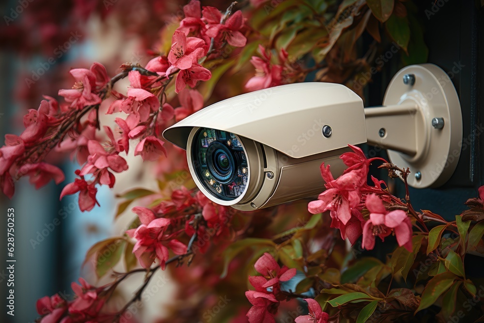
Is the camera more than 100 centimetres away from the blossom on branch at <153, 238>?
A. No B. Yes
A

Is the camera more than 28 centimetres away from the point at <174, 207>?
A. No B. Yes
B

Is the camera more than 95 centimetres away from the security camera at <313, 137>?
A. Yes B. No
B

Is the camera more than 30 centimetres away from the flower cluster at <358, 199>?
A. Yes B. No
A

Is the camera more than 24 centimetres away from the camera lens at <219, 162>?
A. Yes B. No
A

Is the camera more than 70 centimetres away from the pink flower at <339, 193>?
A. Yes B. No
B

